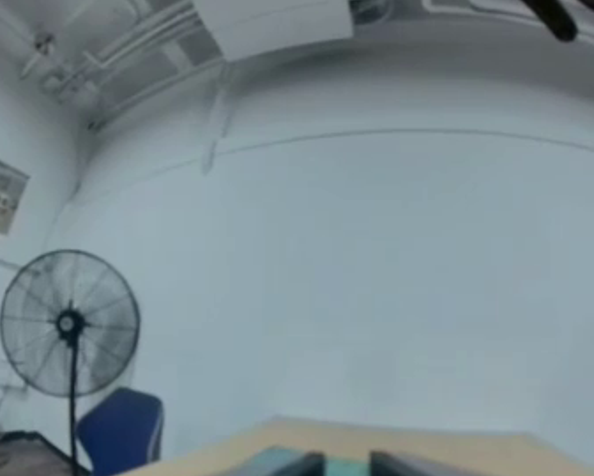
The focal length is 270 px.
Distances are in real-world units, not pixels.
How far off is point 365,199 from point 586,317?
3.615ft

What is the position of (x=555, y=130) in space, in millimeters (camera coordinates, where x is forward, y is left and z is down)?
(1106, -1355, -725)

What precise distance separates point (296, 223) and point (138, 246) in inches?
40.67

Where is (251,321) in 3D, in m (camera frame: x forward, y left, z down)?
(1.141, 0.207, 0.356)

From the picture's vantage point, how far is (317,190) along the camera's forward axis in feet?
4.356

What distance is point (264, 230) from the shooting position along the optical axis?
1324 millimetres

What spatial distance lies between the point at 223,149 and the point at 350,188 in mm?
876

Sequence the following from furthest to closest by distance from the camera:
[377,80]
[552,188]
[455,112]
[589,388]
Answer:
1. [377,80]
2. [455,112]
3. [552,188]
4. [589,388]

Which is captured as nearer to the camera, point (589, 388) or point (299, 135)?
point (589, 388)

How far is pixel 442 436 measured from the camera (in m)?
0.628

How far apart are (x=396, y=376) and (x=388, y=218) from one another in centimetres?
66.8

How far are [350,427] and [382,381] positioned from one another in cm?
21.3

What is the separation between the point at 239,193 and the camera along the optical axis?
148.7cm

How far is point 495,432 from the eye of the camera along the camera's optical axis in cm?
60.9

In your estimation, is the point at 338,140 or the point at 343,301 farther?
the point at 338,140

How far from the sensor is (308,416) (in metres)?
0.881

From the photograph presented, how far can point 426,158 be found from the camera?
1.226 metres

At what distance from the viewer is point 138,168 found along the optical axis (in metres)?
1.988

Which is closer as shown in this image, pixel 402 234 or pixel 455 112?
pixel 402 234

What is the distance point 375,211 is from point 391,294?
15.27 inches

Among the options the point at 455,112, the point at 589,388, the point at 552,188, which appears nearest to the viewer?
the point at 589,388

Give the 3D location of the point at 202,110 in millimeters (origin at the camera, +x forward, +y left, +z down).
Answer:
(2010, 699, -957)

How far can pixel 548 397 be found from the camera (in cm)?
60.2
